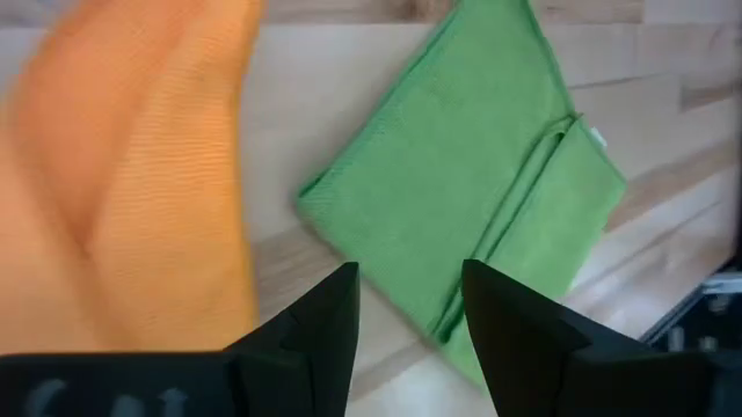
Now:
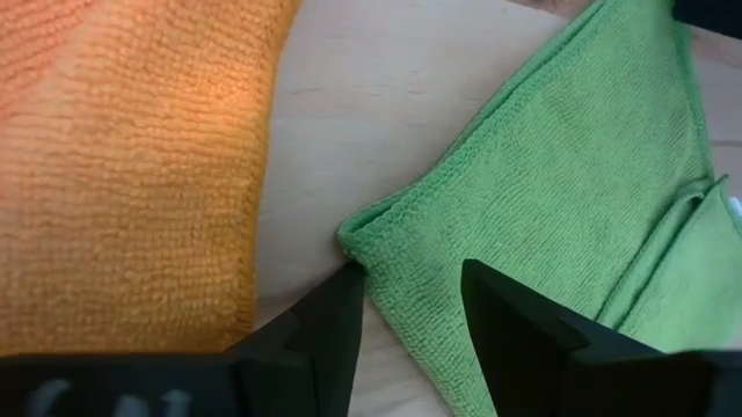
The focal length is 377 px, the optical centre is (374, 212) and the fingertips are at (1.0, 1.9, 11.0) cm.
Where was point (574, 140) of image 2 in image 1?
[450, 111]
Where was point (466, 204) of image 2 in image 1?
[373, 167]
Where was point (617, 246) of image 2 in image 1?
[497, 178]
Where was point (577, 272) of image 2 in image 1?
[466, 200]
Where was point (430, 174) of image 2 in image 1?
[345, 153]
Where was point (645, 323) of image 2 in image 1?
[525, 227]
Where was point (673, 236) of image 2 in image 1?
[542, 165]
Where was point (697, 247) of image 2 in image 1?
[564, 169]
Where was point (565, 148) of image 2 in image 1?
[443, 118]
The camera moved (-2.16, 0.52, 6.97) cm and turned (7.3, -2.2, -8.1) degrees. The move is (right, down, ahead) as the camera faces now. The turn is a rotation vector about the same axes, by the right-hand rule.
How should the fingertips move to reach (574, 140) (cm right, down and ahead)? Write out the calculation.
Match in image 1: (450, 111)
Lens distortion: small
Corrected for the turn = (450, 111) rotated by (-7.3, 2.2, 8.1) degrees = (473, 173)
Parallax in x = 473 - 574 = -101 px
Pixels from centre = 473 - 374 = 99 px
Depth = (focal length * move right - pixels from centre * move ahead) / parallax = (377 * (-2.16) - 99 * 6.97) / (-101) = (-814.32 - 690.03) / (-101) = -1504.35 / (-101) = 14.9 cm
Right of the camera = (x - centre x) * depth / focal length = (574 - 374) * 14.9 / 377 = 7.9 cm
Down from the camera = (y - centre y) * depth / focal length = (140 - 212) * 14.9 / 377 = -2.8 cm
Offset = (right, down, depth) - fingertips = (7.9, -2.8, 14.9) - (1.0, 1.9, 11.0) = (6.9, -4.7, 3.9) cm
Is that point where the fingertips would close? no
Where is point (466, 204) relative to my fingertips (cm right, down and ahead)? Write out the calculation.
Match in image 1: (373, 167)
Lens distortion: small
Corrected for the turn = (373, 167) rotated by (-7.3, 2.2, 8.1) degrees = (390, 216)
Parallax in x = 390 - 466 = -76 px
Pixels from centre = 390 - 374 = 16 px
Depth = (focal length * move right - pixels from centre * move ahead) / parallax = (377 * (-2.16) - 16 * 6.97) / (-76) = (-814.32 - 111.52) / (-76) = -925.84 / (-76) = 12.2 cm
Right of the camera = (x - centre x) * depth / focal length = (466 - 374) * 12.2 / 377 = 3.0 cm
Down from the camera = (y - centre y) * depth / focal length = (204 - 212) * 12.2 / 377 = -0.3 cm
Offset = (right, down, depth) - fingertips = (3.0, -0.3, 12.2) - (1.0, 1.9, 11.0) = (2.0, -2.2, 1.2) cm
Is that point where the fingertips would close? no
